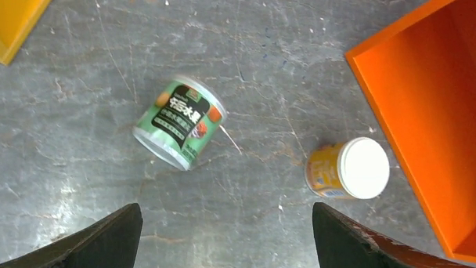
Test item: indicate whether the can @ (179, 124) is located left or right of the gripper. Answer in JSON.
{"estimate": "left"}

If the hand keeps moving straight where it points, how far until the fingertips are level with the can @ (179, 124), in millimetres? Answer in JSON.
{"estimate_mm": 123}

